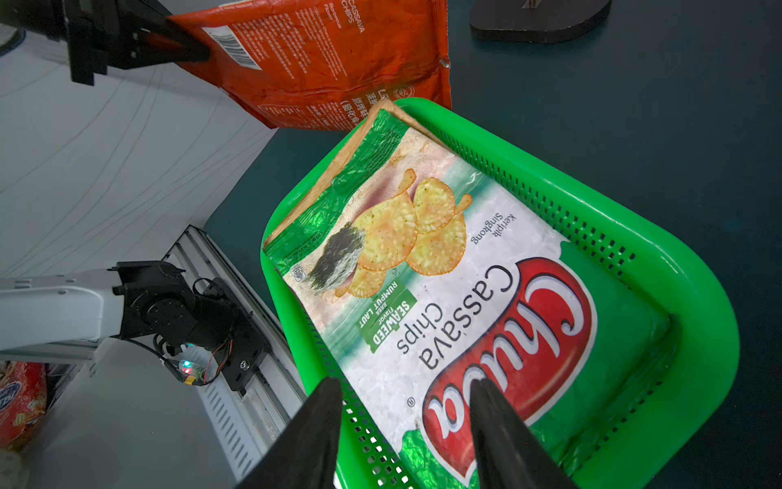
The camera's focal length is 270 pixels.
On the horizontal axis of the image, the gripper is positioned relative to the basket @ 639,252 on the left.
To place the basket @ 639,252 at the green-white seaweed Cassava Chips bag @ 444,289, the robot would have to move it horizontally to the left in the image.
